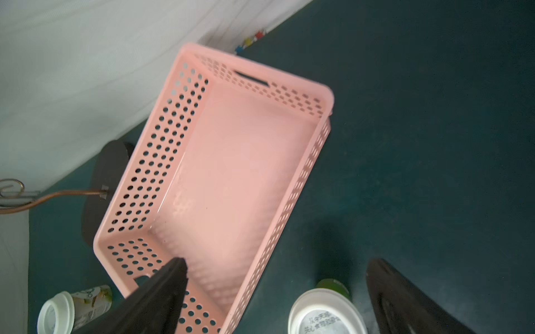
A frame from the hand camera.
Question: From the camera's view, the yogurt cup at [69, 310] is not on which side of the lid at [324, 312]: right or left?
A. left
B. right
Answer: B. right

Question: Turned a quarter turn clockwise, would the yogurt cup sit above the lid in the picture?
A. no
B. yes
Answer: B. yes

